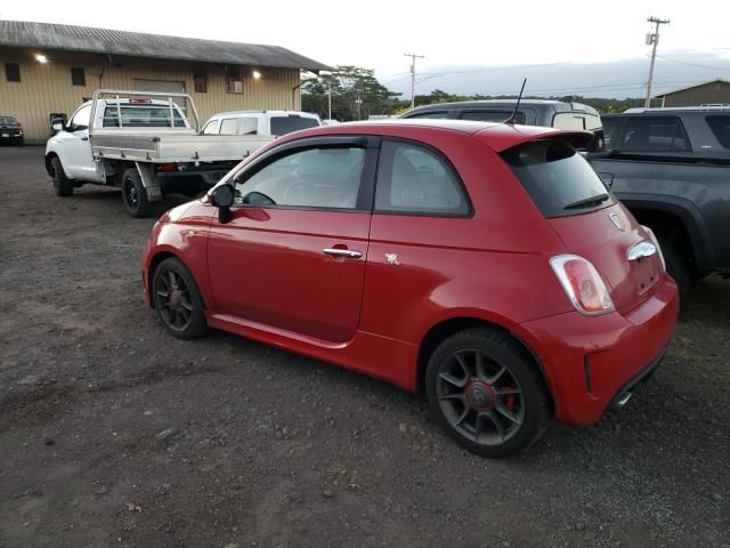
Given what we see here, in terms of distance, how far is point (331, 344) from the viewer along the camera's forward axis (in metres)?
3.47

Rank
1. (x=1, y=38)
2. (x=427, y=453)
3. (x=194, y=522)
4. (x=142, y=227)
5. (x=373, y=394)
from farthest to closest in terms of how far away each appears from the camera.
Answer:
(x=1, y=38) → (x=142, y=227) → (x=373, y=394) → (x=427, y=453) → (x=194, y=522)

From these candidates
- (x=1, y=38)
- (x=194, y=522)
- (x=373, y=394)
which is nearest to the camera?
(x=194, y=522)

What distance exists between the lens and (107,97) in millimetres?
11188

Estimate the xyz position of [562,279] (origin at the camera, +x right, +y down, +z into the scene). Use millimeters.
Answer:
(892, 23, 2588)

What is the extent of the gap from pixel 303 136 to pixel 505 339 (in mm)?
1804

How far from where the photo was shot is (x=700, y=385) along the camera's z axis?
3742 mm

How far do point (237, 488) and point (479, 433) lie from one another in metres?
1.23

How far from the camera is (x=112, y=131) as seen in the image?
10406 millimetres

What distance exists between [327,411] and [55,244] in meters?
5.91

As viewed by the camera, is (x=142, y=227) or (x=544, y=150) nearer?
(x=544, y=150)

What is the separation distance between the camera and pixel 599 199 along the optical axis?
3.19m

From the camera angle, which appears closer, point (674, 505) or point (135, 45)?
point (674, 505)

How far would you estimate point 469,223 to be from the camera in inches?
111

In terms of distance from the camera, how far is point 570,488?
2.74 metres

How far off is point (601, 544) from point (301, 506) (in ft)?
4.24

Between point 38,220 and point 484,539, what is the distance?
931 cm

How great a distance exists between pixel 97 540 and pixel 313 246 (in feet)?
5.87

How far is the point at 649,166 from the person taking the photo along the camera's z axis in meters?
4.80

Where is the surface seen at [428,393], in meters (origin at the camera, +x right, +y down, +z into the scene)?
(0.34, 0.64, 3.08)

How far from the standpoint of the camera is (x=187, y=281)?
4.24 m

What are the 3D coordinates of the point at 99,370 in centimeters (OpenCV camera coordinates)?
(-182, 66, 393)

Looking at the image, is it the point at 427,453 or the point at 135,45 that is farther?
the point at 135,45
